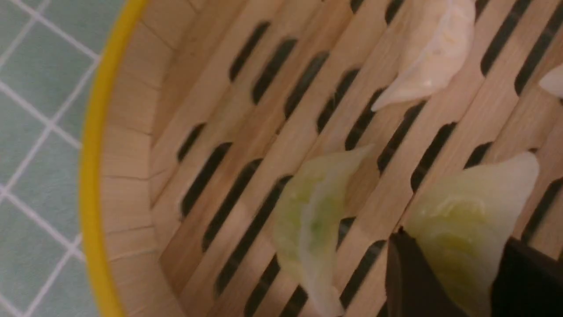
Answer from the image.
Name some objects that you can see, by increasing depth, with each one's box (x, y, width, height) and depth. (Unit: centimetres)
1. white dumpling: [372, 0, 104, 111], 14.7 cm
2. round bamboo steamer basket: [80, 0, 483, 317], 16.3 cm

